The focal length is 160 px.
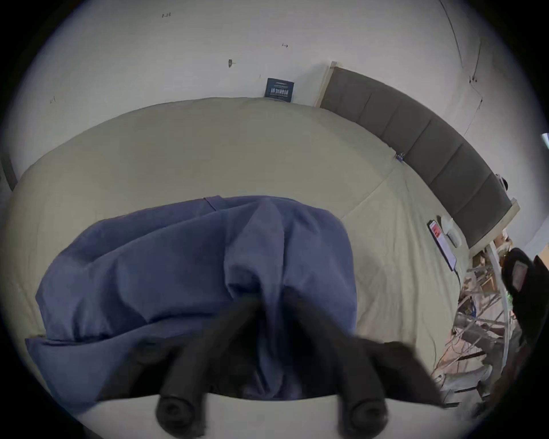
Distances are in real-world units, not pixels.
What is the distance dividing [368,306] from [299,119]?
0.587 meters

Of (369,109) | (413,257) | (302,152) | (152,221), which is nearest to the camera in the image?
(152,221)

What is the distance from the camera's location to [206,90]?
575 millimetres

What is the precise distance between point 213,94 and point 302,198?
2.572 ft

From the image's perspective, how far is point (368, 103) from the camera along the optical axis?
0.568 m

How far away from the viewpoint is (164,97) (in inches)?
19.41

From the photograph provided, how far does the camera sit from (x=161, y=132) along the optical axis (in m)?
0.294

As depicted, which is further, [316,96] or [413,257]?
[316,96]

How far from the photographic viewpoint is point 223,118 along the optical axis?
38.9 cm

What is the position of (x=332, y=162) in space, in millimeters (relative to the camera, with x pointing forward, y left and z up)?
(344, -133, 132)

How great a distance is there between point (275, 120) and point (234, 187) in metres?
0.357

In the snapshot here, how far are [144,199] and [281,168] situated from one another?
0.225 meters

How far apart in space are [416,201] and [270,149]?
44.6cm

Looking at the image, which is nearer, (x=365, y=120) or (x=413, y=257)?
(x=413, y=257)

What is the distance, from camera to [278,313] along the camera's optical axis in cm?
8.8

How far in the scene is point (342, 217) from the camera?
241 mm

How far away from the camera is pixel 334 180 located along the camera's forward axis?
299 mm

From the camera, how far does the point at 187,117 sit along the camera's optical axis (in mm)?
368

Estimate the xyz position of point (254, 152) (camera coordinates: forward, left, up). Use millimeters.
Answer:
(295, 40, 132)

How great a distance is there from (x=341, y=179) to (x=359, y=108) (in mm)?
645

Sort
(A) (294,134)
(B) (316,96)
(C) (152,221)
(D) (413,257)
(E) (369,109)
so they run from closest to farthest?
(C) (152,221), (D) (413,257), (A) (294,134), (E) (369,109), (B) (316,96)

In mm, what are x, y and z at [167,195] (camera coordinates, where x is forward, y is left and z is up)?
(187, 144, 34)

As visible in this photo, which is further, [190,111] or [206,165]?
[190,111]
